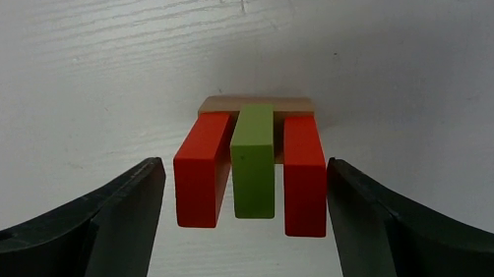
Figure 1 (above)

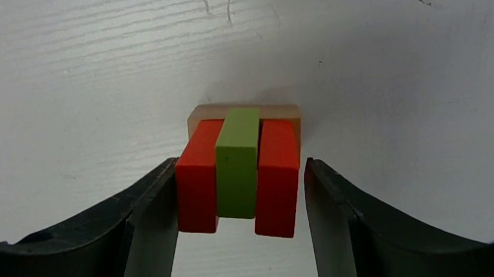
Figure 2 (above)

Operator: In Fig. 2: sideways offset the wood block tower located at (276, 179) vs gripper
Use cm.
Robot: Right by 1.1 cm
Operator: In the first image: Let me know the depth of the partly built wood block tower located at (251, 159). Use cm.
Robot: About 12.0 cm
